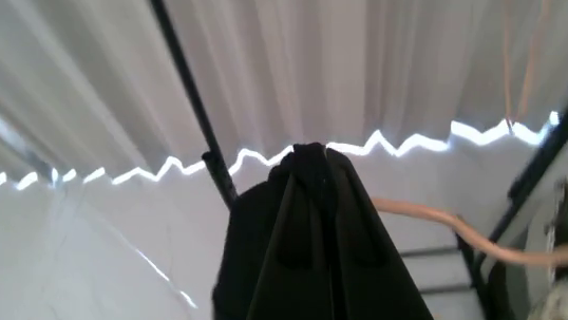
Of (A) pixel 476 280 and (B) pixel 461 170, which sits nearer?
(A) pixel 476 280

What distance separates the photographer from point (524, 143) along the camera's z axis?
1471mm

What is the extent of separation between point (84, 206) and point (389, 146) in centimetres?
137.1

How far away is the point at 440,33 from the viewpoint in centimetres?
111.3

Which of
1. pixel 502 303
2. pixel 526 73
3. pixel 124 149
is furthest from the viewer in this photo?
pixel 124 149

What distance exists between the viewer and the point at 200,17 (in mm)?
1064

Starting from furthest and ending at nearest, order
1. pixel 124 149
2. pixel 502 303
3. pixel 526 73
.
pixel 124 149 → pixel 526 73 → pixel 502 303

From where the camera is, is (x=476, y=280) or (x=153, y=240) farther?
(x=153, y=240)

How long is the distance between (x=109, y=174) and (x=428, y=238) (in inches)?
55.70

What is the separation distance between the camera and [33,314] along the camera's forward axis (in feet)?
4.122

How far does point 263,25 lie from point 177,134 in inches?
25.87

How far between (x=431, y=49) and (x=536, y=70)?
40.8 centimetres

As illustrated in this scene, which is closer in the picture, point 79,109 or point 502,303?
point 502,303

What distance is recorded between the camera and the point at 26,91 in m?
1.278

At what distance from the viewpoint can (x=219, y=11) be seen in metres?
1.050

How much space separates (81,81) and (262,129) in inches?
27.04

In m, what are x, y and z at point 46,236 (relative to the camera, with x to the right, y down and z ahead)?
(-1.006, 0.324, 1.459)

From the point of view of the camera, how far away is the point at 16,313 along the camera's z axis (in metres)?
1.265

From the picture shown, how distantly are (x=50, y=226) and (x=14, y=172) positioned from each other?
0.353 metres

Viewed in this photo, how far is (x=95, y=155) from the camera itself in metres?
1.555

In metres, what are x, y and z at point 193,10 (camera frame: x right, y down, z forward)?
(-0.267, -0.445, 1.038)

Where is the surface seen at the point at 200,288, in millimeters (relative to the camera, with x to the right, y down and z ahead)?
(-308, 475, 1256)

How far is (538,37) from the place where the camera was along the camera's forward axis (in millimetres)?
1120
